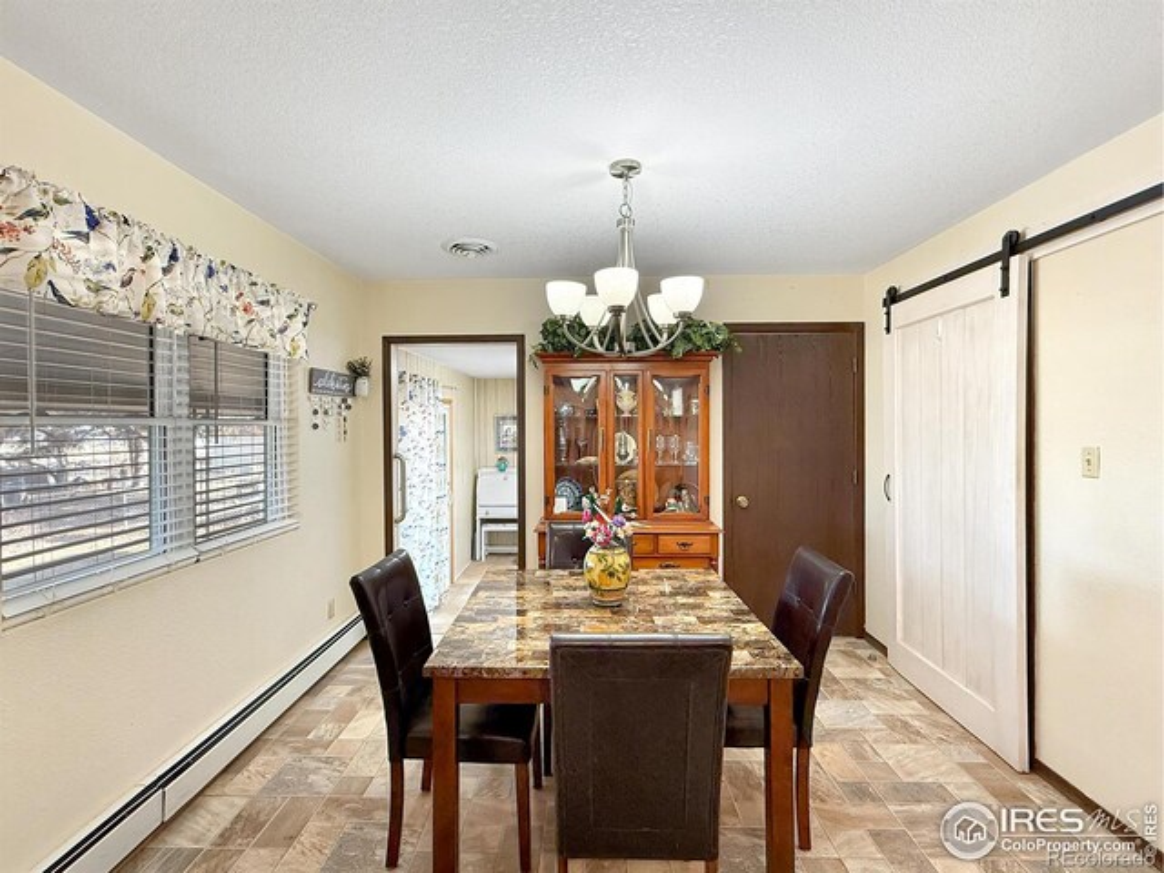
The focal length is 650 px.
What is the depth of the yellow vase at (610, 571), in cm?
223.0
